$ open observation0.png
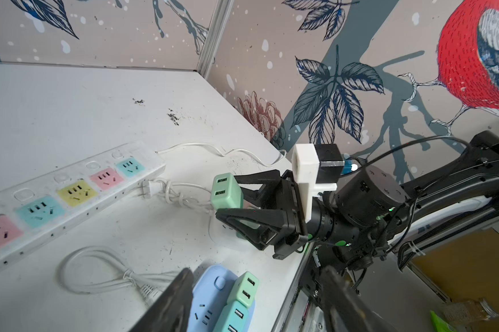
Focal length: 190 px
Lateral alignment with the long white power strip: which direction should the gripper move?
Left.
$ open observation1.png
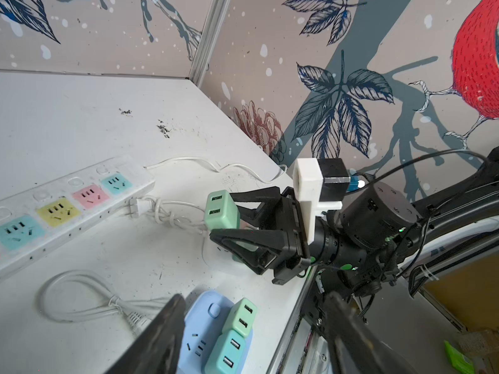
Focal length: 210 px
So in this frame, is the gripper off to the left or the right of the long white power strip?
Right.
